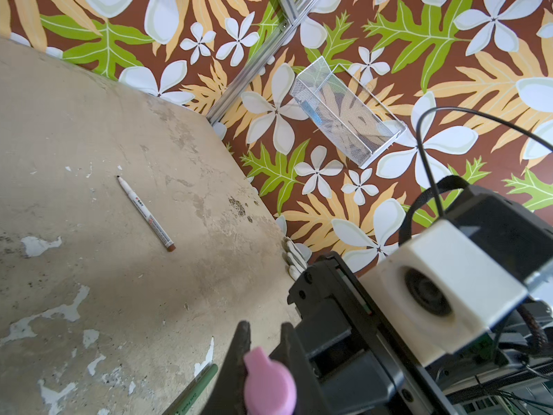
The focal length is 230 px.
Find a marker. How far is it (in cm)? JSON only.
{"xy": [133, 196], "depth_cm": 34.0}
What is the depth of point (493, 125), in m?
0.540
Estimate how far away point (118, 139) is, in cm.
39.6
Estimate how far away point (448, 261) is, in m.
0.076
